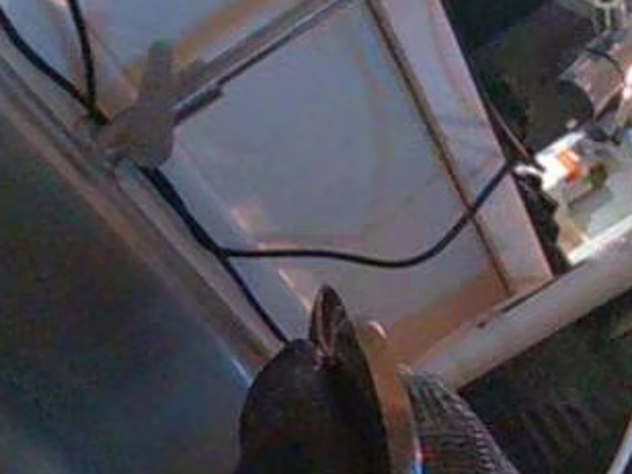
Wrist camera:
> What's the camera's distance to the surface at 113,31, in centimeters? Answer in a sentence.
The surface at 113,31 sits 53 centimeters from the camera.
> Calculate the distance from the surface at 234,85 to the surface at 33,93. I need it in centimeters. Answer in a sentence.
The vector from the surface at 234,85 to the surface at 33,93 has a length of 15 centimeters.
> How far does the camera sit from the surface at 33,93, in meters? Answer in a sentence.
The surface at 33,93 has a depth from the camera of 0.48 meters.
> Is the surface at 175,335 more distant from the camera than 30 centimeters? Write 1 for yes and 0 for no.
1
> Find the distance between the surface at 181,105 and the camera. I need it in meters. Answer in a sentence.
The surface at 181,105 is at a depth of 0.50 meters.
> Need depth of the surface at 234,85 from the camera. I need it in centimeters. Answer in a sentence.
The z-distance from the camera to the surface at 234,85 is 59 centimeters.
